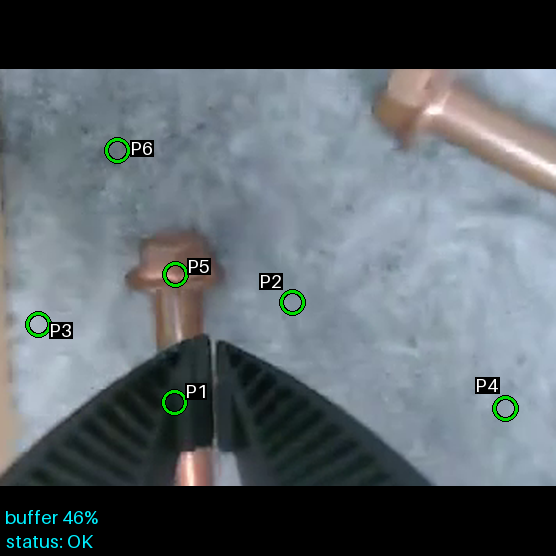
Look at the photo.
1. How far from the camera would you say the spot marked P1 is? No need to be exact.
around 0.11 meters
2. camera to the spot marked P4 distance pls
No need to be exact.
around 0.14 meters
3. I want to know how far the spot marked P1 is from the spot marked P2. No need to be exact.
around 0.04 meters
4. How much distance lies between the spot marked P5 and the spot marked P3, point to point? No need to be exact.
around 0.04 meters
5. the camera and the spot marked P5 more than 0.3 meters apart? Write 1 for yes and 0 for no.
0
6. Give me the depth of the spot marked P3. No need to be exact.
around 0.16 meters
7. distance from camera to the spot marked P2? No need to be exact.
around 0.15 meters
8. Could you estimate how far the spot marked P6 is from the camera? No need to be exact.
around 0.14 meters
